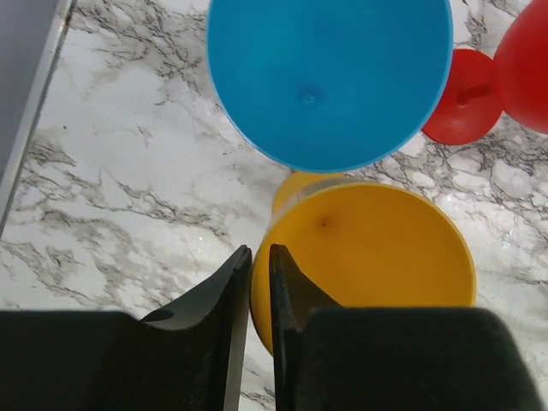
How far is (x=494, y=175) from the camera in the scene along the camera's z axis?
277 millimetres

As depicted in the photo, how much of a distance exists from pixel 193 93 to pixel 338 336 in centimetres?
27.3

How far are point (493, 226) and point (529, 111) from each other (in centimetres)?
15.3

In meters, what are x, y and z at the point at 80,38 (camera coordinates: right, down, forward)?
(-0.159, -0.138, 0.268)

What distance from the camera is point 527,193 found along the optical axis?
278mm

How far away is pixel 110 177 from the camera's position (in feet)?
0.931

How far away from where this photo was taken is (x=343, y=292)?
0.152m

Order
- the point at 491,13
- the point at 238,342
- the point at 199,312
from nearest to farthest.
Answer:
the point at 199,312 < the point at 238,342 < the point at 491,13

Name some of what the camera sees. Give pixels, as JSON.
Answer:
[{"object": "yellow glass", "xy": [368, 248]}, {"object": "blue glass", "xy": [330, 77]}]

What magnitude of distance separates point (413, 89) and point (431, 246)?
2.33 inches

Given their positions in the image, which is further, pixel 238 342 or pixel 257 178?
pixel 257 178

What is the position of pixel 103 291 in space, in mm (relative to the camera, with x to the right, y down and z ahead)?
(-156, 73, 299)

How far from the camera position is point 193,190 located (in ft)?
0.931

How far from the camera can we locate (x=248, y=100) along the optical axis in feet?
0.415

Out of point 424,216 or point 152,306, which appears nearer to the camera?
point 424,216

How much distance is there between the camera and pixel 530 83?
0.477 ft

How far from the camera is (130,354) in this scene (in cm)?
3.6

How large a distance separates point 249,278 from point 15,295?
0.293 metres
